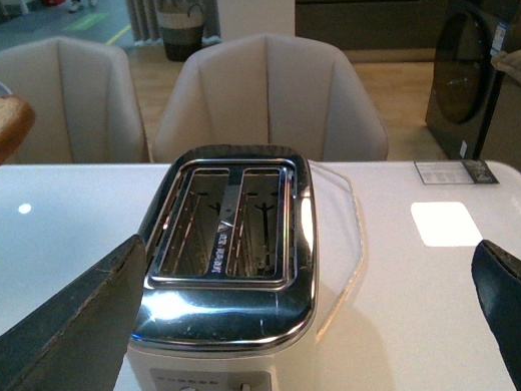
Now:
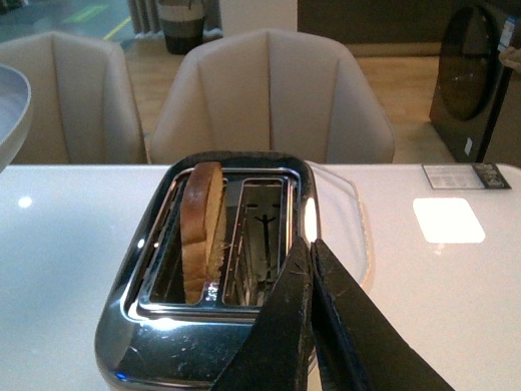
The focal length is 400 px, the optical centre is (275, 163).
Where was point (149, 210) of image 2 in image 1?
[157, 197]
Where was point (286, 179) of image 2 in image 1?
[283, 170]
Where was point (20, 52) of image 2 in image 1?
[27, 57]
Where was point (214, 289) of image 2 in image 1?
[219, 263]
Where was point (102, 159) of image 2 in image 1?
[106, 160]
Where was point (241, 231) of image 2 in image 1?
[242, 216]
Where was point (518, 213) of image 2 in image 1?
[505, 206]
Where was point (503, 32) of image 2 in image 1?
[495, 37]
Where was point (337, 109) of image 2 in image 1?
[332, 110]
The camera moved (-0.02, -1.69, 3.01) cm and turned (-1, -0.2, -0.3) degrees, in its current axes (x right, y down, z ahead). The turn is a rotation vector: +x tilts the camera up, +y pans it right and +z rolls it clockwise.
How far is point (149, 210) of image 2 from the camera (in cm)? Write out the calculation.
Match in image 1: (157, 197)
Lens distortion: small
Corrected for the turn = (157, 197) rotated by (1, 0.2, 0.3) degrees = (159, 189)
Parallax in y = 189 - 210 = -21 px
Pixels from centre = 189 - 163 = 26 px
Depth = (focal length * move down - pixels from centre * move ahead) / parallax = (400 * (-1.69) - 26 * 3.01) / (-21) = (-676 - 78.26) / (-21) = -754.26 / (-21) = 35.9 cm
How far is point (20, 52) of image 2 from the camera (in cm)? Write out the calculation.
Match in image 1: (27, 57)
Lens distortion: small
Corrected for the turn = (27, 57) rotated by (1, 0.2, 0.3) degrees = (28, 48)
Parallax in x = 28 - 20 = 8 px, too small to triangulate
Depth by eye ≈ 90.5 cm
